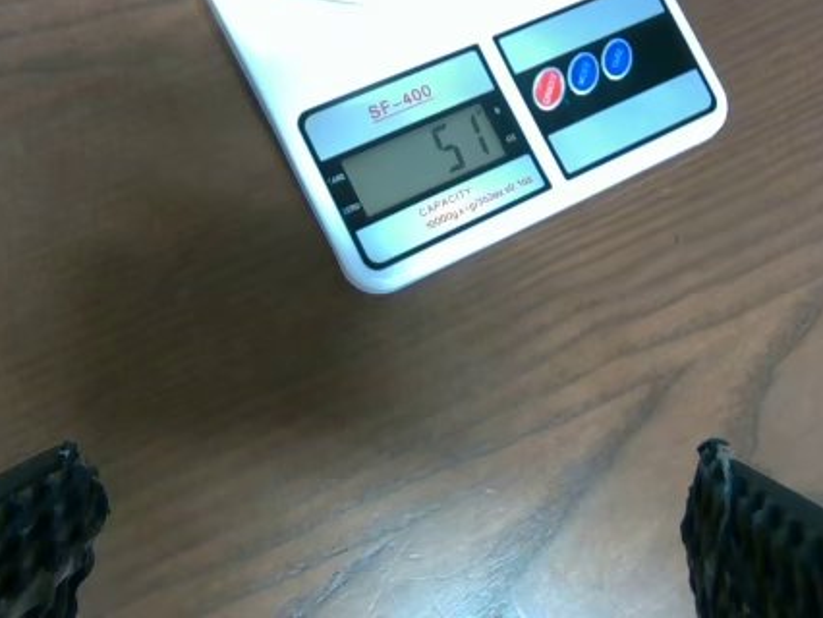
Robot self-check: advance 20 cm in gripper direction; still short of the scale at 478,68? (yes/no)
No
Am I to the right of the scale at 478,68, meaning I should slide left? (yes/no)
No
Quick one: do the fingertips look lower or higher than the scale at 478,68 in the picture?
Lower
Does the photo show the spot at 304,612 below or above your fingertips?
Below
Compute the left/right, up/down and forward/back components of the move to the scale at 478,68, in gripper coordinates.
Right: 2.7 cm, up: 4.1 cm and forward: 14.7 cm
